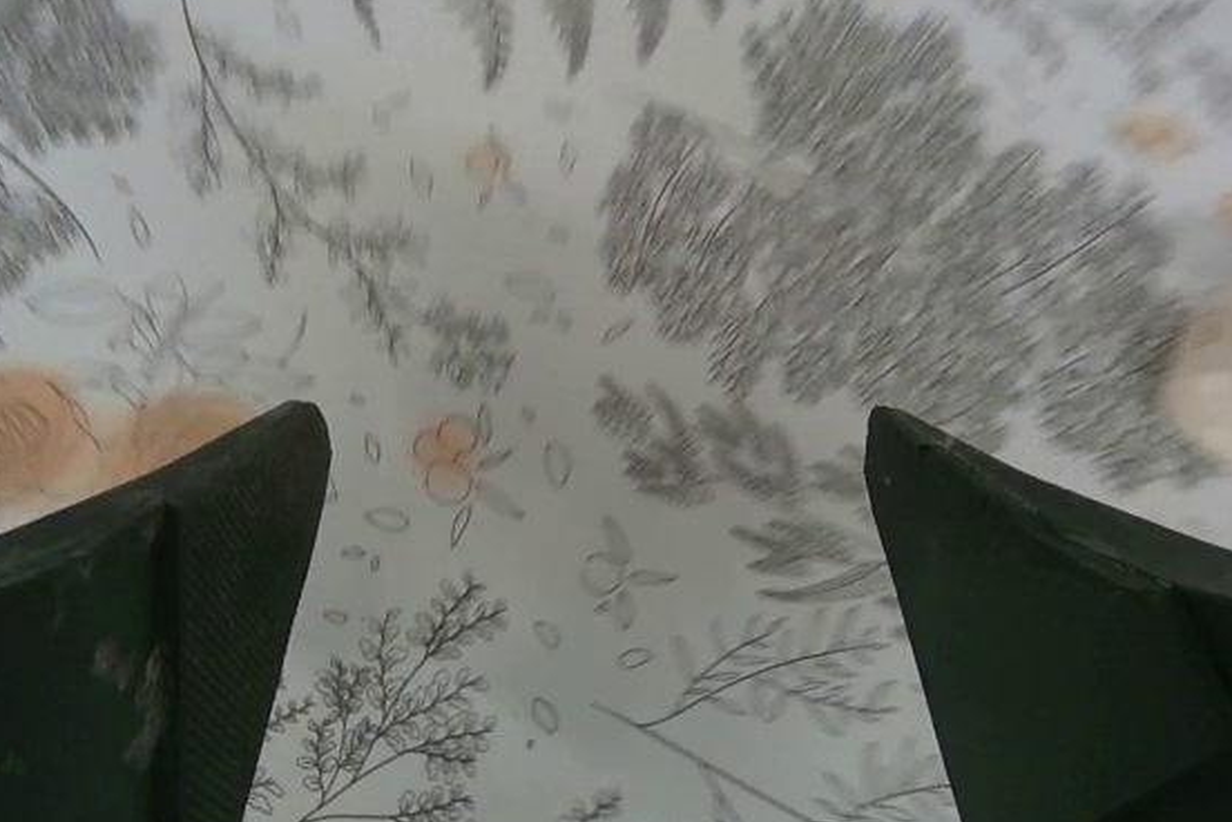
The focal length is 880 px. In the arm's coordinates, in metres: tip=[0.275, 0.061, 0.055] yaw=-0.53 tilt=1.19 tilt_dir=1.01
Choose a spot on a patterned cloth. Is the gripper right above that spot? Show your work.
Patterned cloth: at (601, 132)
Where the gripper would land: (578, 457)
Gap right in the image: about 0.004 m
Gap up in the image: about 0.076 m
Image right, in the arm's axes = (cos(yaw), sin(yaw)) = (cos(-0.53), sin(-0.53)) = (0.863, -0.506)
Image up, in the arm's axes = (-sin(yaw), cos(yaw)) = (0.506, 0.863)
Move = gap right * image right + gap up * image up = 0.004 * (0.863, -0.506) + 0.076 * (0.506, 0.863) = (0.042, 0.064) m
Goal = tip + move = (0.275, 0.061) + (0.042, 0.064) = (0.317, 0.125) m
Distance to move = sqrt(0.042^2 + 0.064^2) = 0.077 m
Lined up (within 0.02 m)? 0.077 >= 0.02, so no
